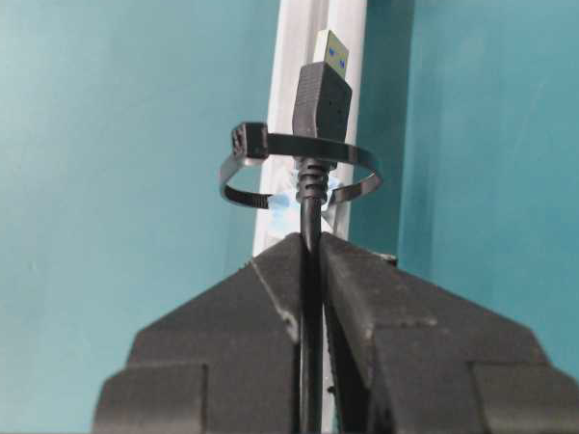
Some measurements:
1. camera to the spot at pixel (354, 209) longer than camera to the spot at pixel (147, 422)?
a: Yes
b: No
a
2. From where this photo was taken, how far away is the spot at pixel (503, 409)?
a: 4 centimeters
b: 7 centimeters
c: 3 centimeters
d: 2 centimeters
b
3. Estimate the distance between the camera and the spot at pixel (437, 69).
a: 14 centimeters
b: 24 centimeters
b
